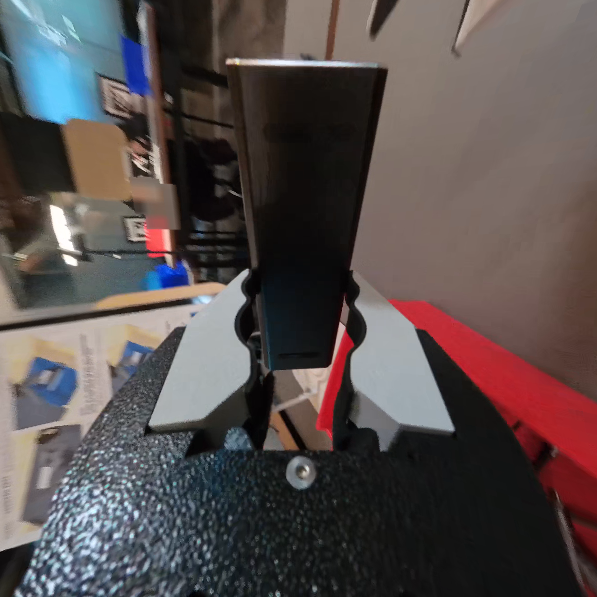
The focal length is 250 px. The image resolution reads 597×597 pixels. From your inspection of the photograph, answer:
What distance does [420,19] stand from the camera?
268mm

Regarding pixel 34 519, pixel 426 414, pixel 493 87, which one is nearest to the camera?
pixel 426 414

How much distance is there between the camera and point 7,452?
0.339 meters

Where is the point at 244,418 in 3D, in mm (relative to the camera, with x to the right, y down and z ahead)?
(-16, 35, 73)

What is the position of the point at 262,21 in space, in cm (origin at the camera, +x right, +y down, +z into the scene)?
(-28.2, -217.5, 196.5)

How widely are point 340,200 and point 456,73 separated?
0.267 meters

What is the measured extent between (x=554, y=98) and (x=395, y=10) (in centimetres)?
22.3

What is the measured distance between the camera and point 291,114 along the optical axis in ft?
0.270

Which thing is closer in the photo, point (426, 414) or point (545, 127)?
point (426, 414)

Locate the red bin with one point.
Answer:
(484, 371)

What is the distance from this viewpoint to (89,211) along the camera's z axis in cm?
303.0

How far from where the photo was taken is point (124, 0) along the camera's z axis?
2.488 m

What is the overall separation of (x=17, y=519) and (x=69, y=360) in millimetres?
207

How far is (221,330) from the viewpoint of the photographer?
9.1cm

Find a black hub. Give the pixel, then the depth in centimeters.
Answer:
[307, 200], 10.1 centimeters

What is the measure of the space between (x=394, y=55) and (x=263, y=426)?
1.360 ft

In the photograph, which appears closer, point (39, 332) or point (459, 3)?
point (459, 3)

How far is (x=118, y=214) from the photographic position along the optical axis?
123.15 inches

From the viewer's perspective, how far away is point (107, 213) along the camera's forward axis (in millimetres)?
3100
